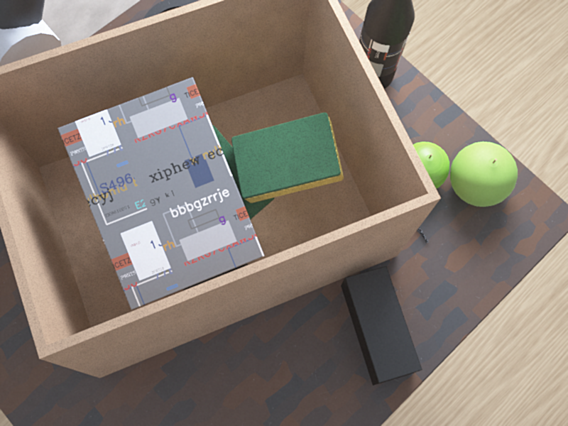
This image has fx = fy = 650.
estimated 3D distance, the sponge near [287, 158] to the box near [161, 192] - 0.143 m
distance camera to the sponge near [287, 158] - 0.716 m
depth difference (pixel [347, 292] farther than the box near [161, 192]) - 0.117 m
pixel [153, 181] depth (from camera) - 0.672 m
measured distance pixel [268, 209] to pixel [159, 167] - 0.214 m
measured depth of pixel [23, 25] - 0.683 m
